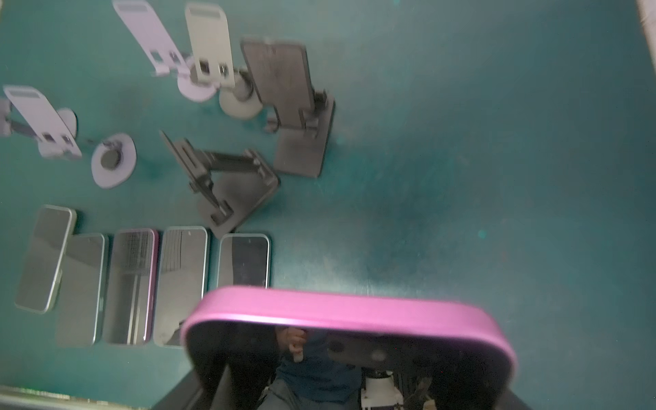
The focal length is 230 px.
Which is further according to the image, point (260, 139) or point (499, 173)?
point (260, 139)

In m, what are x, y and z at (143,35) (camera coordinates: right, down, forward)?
(-0.254, -0.195, 0.295)

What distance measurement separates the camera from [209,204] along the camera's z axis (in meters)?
0.331

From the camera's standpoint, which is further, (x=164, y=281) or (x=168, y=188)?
(x=168, y=188)

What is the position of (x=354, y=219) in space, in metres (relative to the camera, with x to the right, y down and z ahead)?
(0.020, 0.027, 0.300)

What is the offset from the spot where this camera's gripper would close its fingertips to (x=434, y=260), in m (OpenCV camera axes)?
(0.115, 0.020, 0.182)

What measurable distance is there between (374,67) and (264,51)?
6.85 inches

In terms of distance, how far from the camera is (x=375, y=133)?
31.6cm

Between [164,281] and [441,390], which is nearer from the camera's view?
[441,390]

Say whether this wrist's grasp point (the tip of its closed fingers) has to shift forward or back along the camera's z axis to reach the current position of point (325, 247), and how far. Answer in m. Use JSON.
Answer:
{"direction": "forward", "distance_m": 0.205}

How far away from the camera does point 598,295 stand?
24.4 centimetres

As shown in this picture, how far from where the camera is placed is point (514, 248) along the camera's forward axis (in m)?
0.265

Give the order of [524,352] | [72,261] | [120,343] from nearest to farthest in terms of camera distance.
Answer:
[524,352]
[120,343]
[72,261]

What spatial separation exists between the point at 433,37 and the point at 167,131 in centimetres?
42.9

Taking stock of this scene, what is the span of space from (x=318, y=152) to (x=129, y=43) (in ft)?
1.397

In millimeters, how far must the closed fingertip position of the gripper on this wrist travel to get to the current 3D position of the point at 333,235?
206

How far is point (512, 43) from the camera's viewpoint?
307 mm

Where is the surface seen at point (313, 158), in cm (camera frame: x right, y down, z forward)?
(-3.6, -5.1, 31.6)

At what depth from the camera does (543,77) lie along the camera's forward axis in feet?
0.961

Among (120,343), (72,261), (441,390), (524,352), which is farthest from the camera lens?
(72,261)

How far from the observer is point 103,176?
1.227 feet

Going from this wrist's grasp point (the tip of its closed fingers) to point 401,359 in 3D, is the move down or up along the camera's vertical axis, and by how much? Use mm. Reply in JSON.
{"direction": "up", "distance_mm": 16}

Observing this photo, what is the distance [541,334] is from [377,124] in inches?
11.58

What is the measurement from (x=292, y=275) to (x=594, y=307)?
1.105ft

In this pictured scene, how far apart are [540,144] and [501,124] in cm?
4.9

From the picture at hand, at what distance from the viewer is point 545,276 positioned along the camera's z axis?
255mm

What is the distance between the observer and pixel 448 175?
291 millimetres
